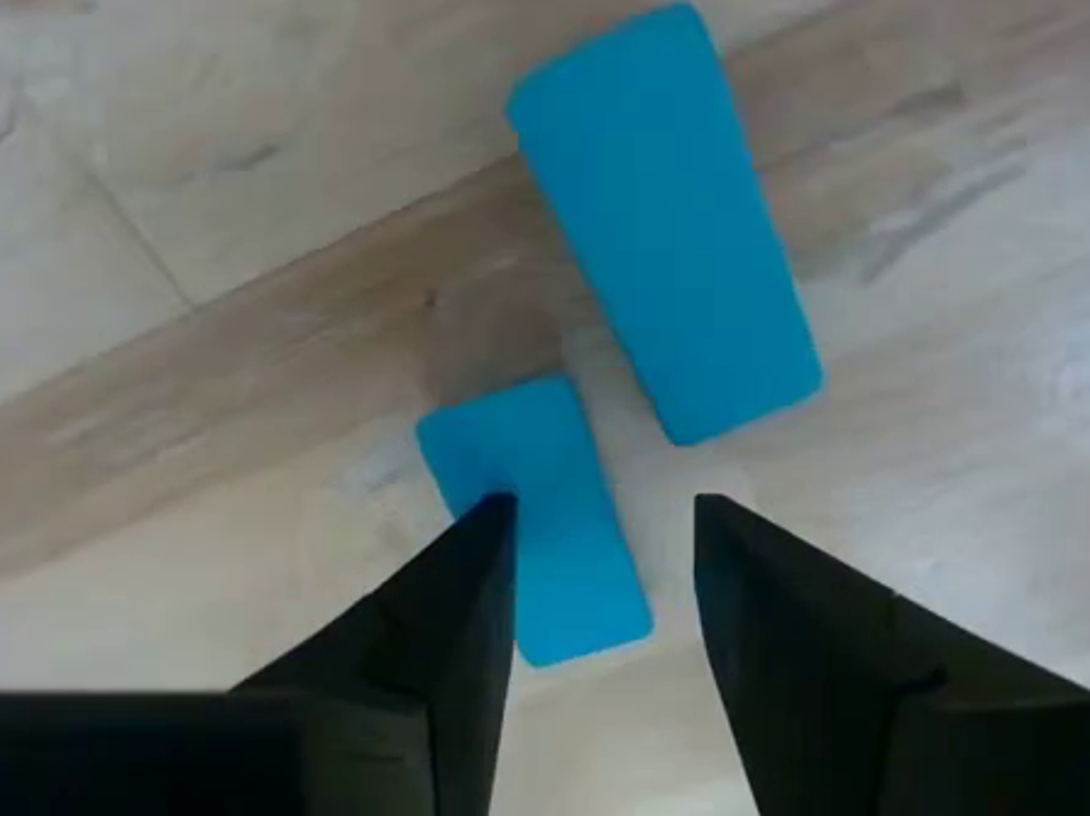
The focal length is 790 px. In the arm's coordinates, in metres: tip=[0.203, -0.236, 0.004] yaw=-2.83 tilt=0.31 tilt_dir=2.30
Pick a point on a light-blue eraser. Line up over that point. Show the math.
Light-blue eraser: at (624, 118)
Where the gripper would land: (597, 522)
Gap right in the image ≈ 0.000 m
Gap up in the image ≈ 0.056 m
Image right, in the arm's axes = (cos(yaw), sin(yaw)) = (cos(-2.83), sin(-2.83)) = (-0.952, -0.307)
Image up, in the arm's axes = (-sin(yaw), cos(yaw)) = (0.307, -0.952)
Move = gap right × image right + gap up × image up = 0.000 × (-0.952, -0.307) + 0.056 × (0.307, -0.952) = (0.017, -0.053) m
Target = tip + move = (0.203, -0.236) + (0.017, -0.053) = (0.220, -0.289) m
Distance to move = √(0.017² + (-0.053)²) = 0.056 m
Already lined up (within 0.02 m)? 0.056 ≥ 0.02, so no
